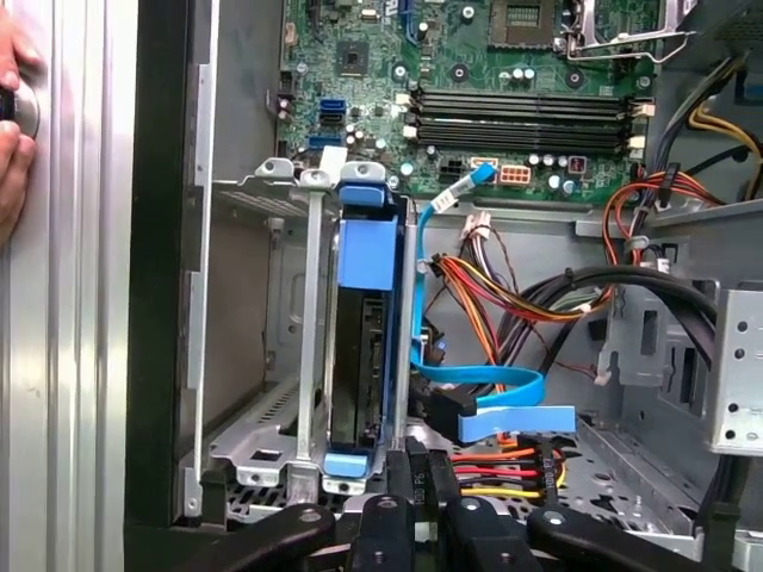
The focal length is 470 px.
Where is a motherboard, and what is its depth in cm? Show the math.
Position in the image: (430, 88)
Edges: (279, 87), (653, 105)
Span in the image = sqrt((653 - 279)^2 + (105 - 87)^2) = 374 px
Real span ≈ 23.7 cm
Distance = focal length * real span / span in the image = 470 * 23.7 / 374 = 29.8 cm
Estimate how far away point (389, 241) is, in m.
0.181
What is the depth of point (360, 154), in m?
0.316
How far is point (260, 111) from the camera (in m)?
0.291
